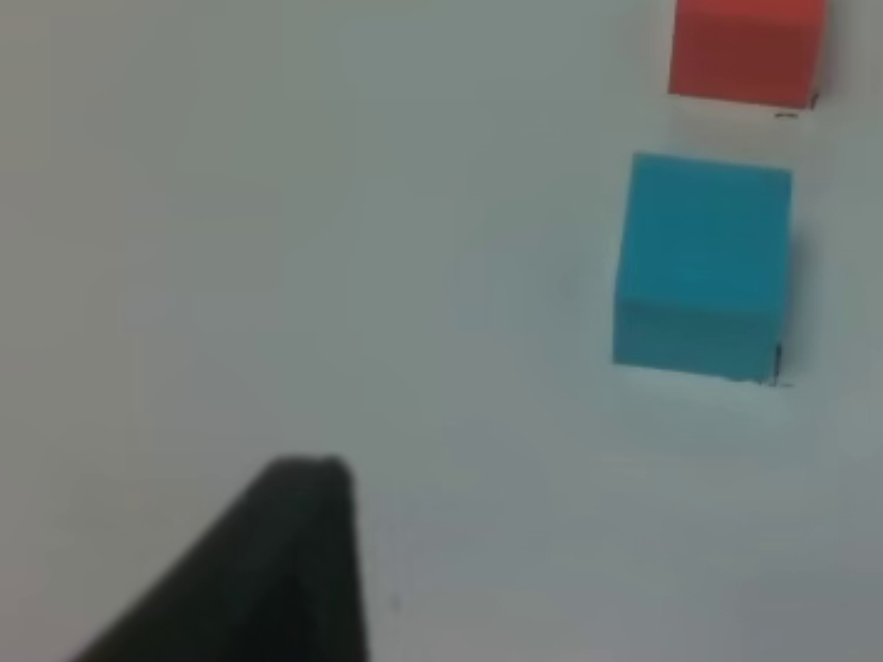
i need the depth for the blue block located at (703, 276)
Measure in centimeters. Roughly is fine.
It's roughly 37 centimeters from the lens.
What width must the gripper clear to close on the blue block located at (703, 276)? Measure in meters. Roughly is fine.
I'd estimate 0.04 meters.
